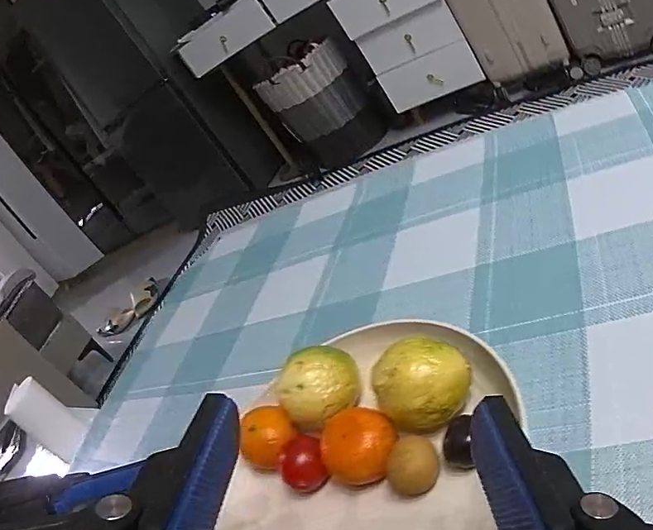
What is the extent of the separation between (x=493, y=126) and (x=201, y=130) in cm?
113.5

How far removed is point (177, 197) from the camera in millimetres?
2272

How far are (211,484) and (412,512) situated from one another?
0.168 meters

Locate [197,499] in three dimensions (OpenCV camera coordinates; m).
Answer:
(-0.024, 0.042, 0.083)

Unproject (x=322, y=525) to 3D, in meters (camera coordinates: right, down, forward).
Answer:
(-0.004, 0.140, 0.248)

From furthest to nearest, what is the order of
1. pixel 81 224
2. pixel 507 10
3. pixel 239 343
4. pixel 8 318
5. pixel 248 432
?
pixel 81 224 > pixel 8 318 > pixel 507 10 > pixel 239 343 > pixel 248 432

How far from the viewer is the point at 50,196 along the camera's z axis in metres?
2.680

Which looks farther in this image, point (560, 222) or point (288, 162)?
point (288, 162)

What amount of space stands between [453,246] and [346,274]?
0.323 feet

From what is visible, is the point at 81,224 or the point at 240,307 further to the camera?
the point at 81,224

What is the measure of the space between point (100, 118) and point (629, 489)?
2363 millimetres

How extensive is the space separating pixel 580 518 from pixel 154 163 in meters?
2.308

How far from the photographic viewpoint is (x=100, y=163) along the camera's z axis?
7.948ft

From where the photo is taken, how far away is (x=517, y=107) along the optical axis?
148.4cm

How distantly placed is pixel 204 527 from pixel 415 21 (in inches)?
64.94

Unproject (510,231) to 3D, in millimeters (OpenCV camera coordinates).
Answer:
(131, -24, 348)

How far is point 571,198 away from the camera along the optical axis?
1.099 feet

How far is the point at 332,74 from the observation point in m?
1.730

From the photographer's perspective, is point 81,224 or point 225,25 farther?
point 81,224

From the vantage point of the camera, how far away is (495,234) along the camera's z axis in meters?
0.357

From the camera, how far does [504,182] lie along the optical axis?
39.7cm

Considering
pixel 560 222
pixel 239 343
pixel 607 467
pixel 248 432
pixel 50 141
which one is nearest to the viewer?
pixel 607 467

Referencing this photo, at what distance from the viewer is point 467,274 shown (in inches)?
13.50
